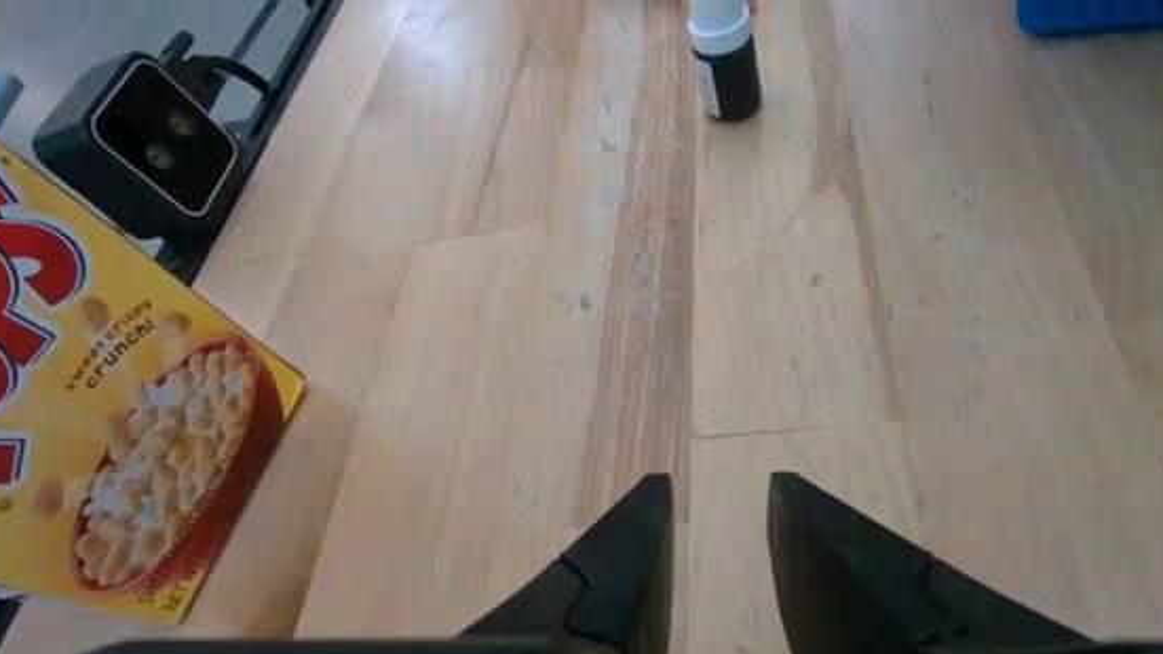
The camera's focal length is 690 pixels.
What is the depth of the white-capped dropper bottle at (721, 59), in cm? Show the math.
Physical span ≈ 1.8 cm
Endpoints: (696, 63), (756, 55)
Span in the image = √((756 − 696)² + (63 − 55)²) = 61 px
Depth = focal length × physical span / span in the image = 690 × 1.8 / 61 = 20.4 cm
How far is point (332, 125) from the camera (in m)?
0.279
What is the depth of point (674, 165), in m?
0.213
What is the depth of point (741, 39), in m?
0.197
